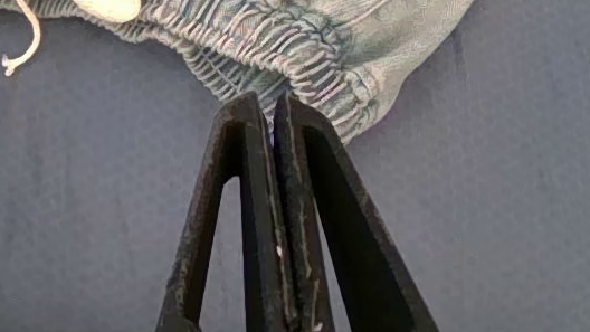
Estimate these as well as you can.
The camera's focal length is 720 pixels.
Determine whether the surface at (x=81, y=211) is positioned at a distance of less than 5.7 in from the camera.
No

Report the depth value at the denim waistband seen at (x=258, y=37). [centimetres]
Its depth is about 33.5 cm.

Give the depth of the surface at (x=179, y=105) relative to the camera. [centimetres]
That's 35.7 cm.

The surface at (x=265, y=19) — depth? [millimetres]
Looks like 337 mm.

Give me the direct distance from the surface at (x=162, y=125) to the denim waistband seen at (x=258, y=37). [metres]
Around 0.066 m, point to point.

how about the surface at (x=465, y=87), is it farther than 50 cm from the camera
No

